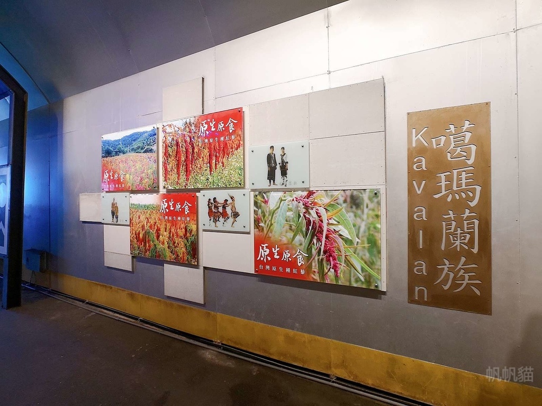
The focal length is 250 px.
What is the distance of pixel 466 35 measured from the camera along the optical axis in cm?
183

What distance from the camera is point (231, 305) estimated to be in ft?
9.11

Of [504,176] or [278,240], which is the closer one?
[504,176]

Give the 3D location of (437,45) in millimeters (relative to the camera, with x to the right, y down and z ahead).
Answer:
(1265, -1197, 1903)

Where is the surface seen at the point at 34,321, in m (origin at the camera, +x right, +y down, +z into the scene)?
(-3.31, 1.66, 3.51)

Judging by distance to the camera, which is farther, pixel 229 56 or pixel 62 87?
pixel 62 87

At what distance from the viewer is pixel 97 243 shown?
12.9ft

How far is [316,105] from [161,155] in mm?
2026

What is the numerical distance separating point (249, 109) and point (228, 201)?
0.99 m

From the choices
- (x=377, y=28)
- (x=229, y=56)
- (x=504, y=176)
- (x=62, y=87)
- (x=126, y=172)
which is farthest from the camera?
(x=62, y=87)

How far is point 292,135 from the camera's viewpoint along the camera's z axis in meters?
2.38

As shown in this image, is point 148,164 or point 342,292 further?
point 148,164

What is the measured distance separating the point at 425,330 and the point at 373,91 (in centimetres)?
195

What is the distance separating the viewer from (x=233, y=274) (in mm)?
2748

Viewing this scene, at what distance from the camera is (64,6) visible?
3309 millimetres

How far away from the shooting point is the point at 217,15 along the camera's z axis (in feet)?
8.66

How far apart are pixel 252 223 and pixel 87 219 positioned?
305cm

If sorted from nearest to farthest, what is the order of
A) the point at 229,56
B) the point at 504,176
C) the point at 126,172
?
the point at 504,176 → the point at 229,56 → the point at 126,172

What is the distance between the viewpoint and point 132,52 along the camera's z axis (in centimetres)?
332

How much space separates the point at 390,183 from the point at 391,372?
5.06 ft

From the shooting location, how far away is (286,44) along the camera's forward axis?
2436 mm

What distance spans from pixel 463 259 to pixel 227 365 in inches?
91.1

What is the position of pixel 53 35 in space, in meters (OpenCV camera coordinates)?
(-3.19, -2.47, 3.68)
